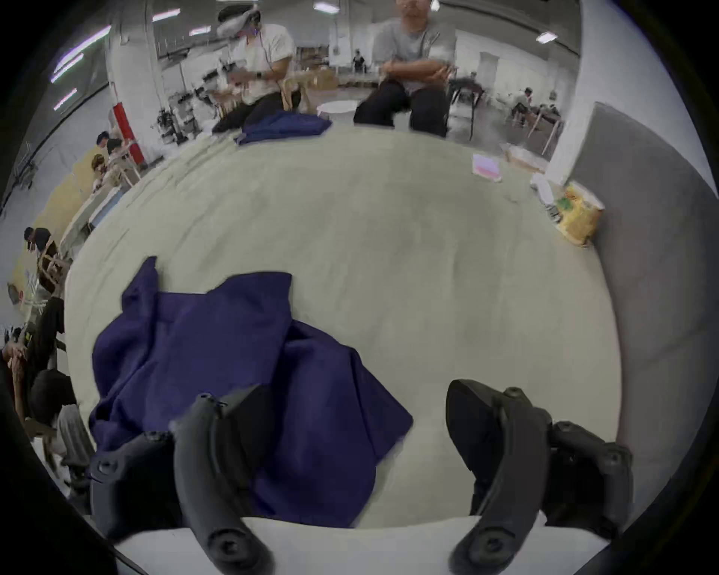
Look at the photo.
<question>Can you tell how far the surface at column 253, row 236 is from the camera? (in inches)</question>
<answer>Approx. 12.0 inches</answer>
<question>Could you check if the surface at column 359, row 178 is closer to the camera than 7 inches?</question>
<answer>No</answer>
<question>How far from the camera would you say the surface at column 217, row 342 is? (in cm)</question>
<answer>Approx. 19.8 centimeters</answer>
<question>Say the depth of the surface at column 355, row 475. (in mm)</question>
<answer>Approx. 133 millimeters</answer>
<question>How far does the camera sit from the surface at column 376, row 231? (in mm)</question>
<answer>Approx. 303 millimeters</answer>
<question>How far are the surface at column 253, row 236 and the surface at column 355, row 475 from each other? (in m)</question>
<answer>Approx. 0.337 meters</answer>
